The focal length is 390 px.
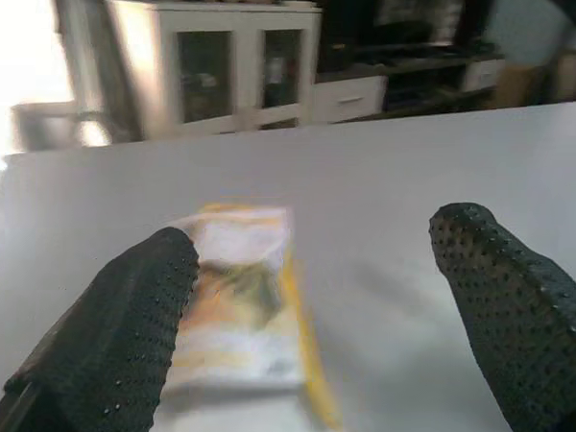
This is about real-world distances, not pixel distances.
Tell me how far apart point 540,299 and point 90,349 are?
0.073 meters

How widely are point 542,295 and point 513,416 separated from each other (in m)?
0.022

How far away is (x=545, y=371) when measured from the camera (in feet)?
0.205

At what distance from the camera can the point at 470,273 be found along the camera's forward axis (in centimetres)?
8.4

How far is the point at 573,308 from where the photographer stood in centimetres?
6.3

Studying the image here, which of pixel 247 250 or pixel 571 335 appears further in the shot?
pixel 247 250

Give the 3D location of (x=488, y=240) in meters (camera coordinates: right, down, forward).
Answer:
(0.042, 0.005, 0.082)

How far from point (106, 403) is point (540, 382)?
0.224 feet

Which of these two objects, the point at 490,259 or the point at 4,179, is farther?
the point at 4,179

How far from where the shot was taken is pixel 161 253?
8.1 centimetres

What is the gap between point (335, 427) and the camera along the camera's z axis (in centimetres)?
21.8

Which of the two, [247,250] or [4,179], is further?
[4,179]

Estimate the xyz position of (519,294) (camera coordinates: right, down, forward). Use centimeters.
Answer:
(4.2, 1.4, 7.0)

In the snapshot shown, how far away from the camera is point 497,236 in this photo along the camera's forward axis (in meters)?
0.081

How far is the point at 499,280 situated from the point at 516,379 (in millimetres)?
18

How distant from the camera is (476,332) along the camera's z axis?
0.081 meters

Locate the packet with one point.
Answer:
(238, 310)

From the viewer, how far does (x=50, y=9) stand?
113.7cm
